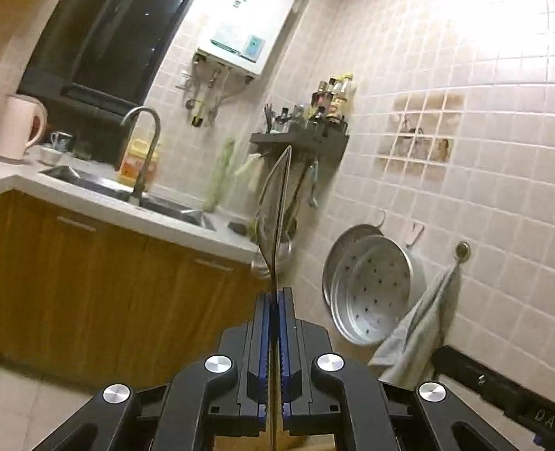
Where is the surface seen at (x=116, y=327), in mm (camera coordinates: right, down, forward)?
(-589, 375, 1046)

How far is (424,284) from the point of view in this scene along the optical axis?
64.3 centimetres

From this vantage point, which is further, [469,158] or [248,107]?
[248,107]

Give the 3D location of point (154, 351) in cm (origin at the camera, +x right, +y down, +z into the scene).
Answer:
(-47.2, 48.8, 112.7)

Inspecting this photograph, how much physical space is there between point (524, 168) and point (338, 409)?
0.657 meters

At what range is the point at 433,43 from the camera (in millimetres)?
802

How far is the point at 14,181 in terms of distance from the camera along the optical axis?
30.90 inches

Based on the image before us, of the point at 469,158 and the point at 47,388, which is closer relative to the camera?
the point at 469,158

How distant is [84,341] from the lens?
3.315ft

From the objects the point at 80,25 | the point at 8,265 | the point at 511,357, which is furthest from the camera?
the point at 80,25

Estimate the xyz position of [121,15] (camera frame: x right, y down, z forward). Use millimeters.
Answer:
(-799, -1074, 1275)

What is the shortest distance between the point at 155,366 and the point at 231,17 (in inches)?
62.56

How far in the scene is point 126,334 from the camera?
42.00 inches

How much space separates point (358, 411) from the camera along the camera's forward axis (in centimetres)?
6.4

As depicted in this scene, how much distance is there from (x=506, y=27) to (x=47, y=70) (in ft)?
6.170

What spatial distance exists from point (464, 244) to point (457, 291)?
9.7 cm

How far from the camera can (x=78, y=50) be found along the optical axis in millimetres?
1238

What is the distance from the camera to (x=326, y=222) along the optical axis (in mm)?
1077

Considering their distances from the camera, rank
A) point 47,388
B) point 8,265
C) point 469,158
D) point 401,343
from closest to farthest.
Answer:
point 401,343
point 469,158
point 8,265
point 47,388

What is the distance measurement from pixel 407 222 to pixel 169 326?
2.931 ft

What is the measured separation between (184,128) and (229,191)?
391 millimetres

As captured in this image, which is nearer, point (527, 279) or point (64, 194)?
point (527, 279)

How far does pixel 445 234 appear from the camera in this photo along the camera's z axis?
650mm
